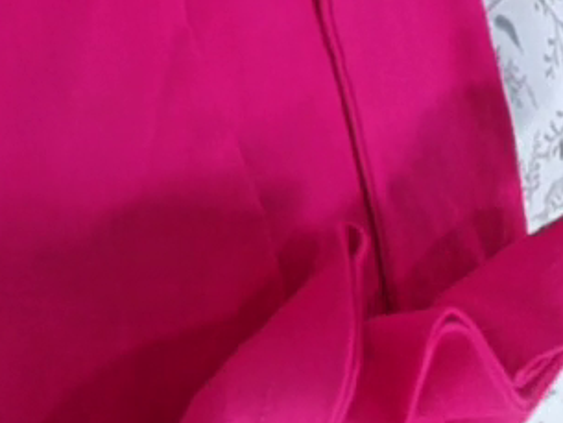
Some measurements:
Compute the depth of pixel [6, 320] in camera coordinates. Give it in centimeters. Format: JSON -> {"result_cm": 12.2}
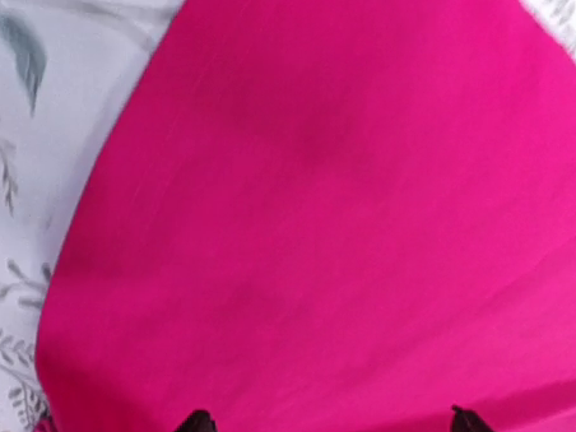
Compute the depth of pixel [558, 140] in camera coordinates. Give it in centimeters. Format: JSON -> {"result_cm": 16.3}
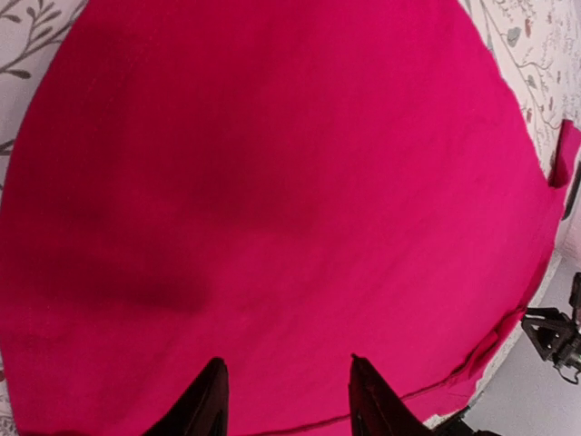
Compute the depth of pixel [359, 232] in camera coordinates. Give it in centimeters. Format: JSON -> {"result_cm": 13.6}
